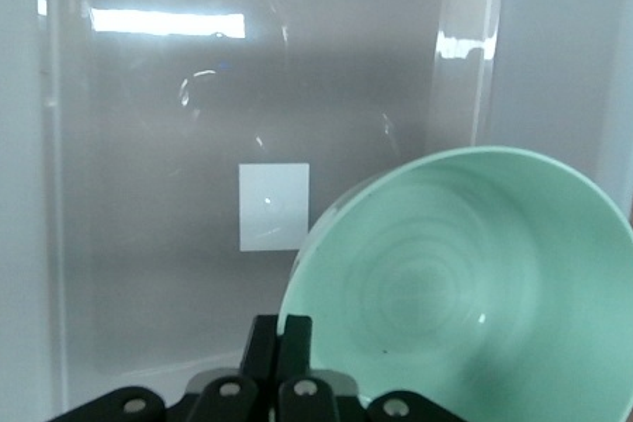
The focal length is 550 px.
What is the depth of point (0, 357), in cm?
23.4
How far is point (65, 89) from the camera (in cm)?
25.3
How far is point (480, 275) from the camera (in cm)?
21.0
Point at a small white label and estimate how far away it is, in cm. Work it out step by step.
Location: (275, 207)
Edges: (274, 163), (274, 251)
Apparent size = 251 - 163 = 88 px
Physical size: about 4.5 cm
Depth = focal length * physical size / apparent size = 550 * 4.5 / 88 = 28.1 cm
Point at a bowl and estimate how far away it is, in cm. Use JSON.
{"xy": [478, 294], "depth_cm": 21.1}
